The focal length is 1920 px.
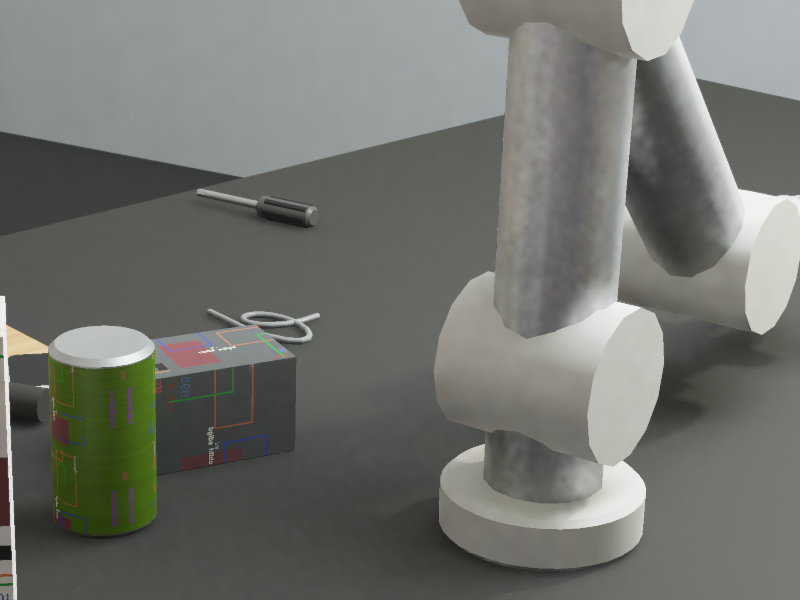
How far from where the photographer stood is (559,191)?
1.14 metres

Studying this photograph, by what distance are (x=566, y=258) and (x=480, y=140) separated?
1.03m

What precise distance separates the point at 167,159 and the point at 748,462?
307.8cm

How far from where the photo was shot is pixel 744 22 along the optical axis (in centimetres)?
356.2

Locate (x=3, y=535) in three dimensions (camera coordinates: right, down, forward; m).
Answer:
(-0.209, 0.124, 1.011)

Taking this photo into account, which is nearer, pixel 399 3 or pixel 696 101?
pixel 696 101

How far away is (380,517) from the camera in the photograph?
1.25m

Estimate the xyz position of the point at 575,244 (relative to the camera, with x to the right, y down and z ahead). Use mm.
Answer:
(105, -33, 1146)

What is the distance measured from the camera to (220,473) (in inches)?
51.57

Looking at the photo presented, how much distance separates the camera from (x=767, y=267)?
1.39 m

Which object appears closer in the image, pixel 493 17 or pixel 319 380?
pixel 493 17

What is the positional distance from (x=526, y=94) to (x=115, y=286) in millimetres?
634

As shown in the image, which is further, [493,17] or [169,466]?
[169,466]

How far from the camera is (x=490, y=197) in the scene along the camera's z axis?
1.96 metres

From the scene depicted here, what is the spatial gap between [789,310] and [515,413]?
554mm

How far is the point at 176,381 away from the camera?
50.66 inches

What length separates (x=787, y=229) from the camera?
140.5cm
